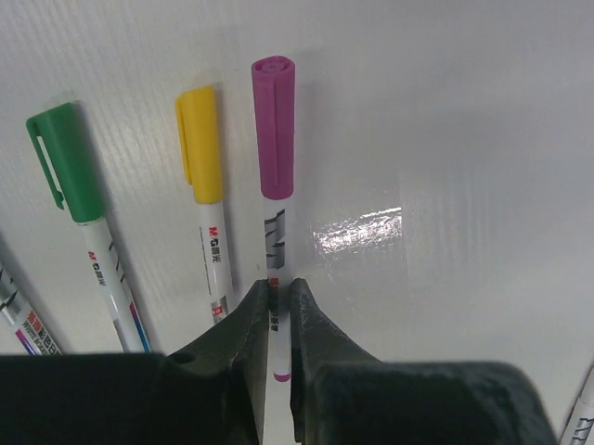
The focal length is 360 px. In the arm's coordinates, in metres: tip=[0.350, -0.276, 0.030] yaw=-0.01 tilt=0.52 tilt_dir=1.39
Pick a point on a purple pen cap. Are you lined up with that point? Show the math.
Purple pen cap: at (273, 73)
Going straight down, the gripper lands at: (280, 274)
Error right in the image ≈ -0.003 m
Error up in the image ≈ 0.079 m
Image right, in the arm's axes = (cos(yaw), sin(yaw)) = (cos(-0.01), sin(-0.01)) = (1.000, -0.010)
Image up, in the arm's axes = (-sin(yaw), cos(yaw)) = (0.010, 1.000)
Move = error right × image right + error up × image up = -0.003 × (1.000, -0.010) + 0.079 × (0.010, 1.000) = (-0.002, 0.079) m
Target = tip + move = (0.350, -0.276) + (-0.002, 0.079) = (0.348, -0.197) m
Distance to move = √((-0.002)² + 0.079²) = 0.079 m
Lined up (within 0.02 m)? 0.079 ≥ 0.02, so no
